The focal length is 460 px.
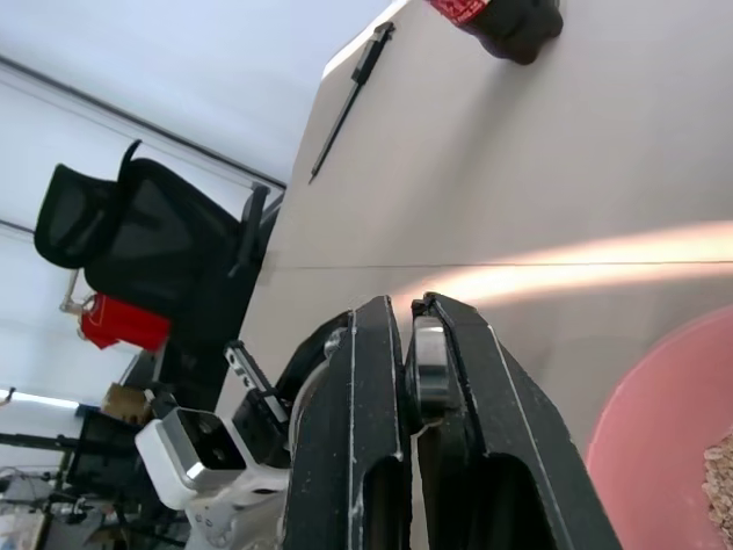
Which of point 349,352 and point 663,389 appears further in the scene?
point 663,389

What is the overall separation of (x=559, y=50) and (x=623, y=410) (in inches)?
10.61

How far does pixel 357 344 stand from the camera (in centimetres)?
7.5

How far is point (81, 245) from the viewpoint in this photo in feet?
3.66

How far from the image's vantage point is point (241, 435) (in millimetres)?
271

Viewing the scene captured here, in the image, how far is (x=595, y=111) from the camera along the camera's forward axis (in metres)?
0.29

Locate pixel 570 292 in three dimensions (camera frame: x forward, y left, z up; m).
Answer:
(0.261, -0.116, -0.010)

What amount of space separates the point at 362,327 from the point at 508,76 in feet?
1.16

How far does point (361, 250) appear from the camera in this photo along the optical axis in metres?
0.48

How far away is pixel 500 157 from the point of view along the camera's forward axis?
0.35 meters

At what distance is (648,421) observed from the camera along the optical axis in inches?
6.78

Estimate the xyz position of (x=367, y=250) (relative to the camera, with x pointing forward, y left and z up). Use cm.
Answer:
(47.0, -0.1, 2.5)

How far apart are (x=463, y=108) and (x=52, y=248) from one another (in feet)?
3.59

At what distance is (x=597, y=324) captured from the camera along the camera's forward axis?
24.1 centimetres

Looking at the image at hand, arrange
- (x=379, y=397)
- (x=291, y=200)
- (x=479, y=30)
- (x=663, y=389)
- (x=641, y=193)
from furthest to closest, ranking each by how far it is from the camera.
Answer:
1. (x=291, y=200)
2. (x=479, y=30)
3. (x=641, y=193)
4. (x=663, y=389)
5. (x=379, y=397)

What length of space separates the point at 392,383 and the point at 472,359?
0.01m

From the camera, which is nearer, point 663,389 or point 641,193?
point 663,389

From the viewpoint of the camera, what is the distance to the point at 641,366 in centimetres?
17.0

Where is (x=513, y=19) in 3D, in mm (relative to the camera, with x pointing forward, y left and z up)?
(316, -101, 177)

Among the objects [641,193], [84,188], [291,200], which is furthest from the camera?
[84,188]

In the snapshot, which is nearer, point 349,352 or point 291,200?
point 349,352

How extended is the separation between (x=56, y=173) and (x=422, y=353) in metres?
1.18
